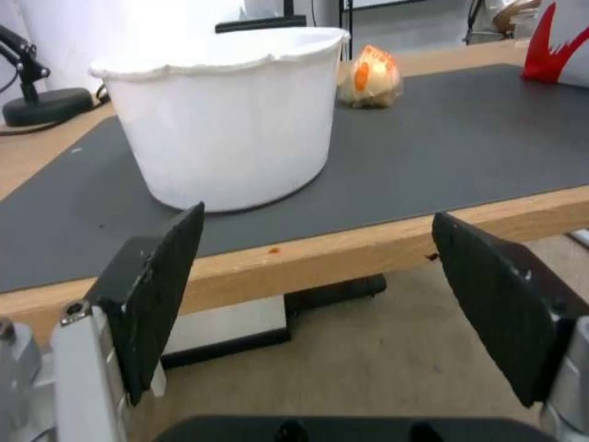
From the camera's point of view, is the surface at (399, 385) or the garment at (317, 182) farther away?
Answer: No garment in this image.
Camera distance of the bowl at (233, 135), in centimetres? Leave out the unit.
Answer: 22.6
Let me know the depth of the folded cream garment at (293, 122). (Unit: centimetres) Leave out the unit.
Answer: Not in this picture.
